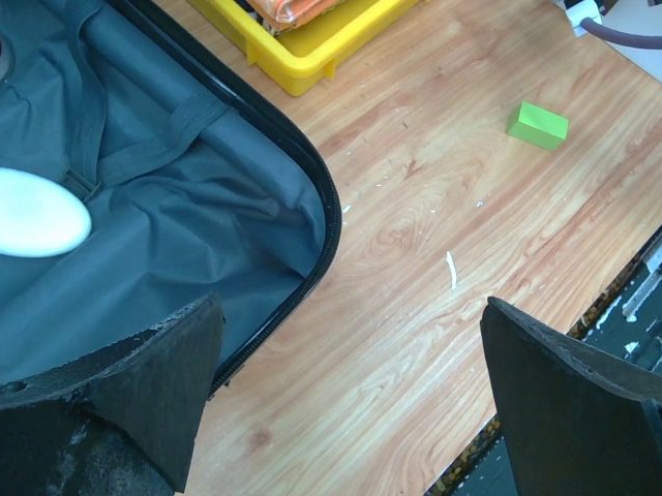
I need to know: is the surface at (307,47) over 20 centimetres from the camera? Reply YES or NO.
YES

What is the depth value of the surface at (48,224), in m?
About 0.332 metres

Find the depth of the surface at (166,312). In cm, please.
About 31.3 centimetres

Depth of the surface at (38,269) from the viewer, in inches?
About 13.2 inches

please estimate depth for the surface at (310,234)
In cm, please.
About 27.6 centimetres

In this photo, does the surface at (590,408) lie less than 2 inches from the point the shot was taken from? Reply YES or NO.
NO

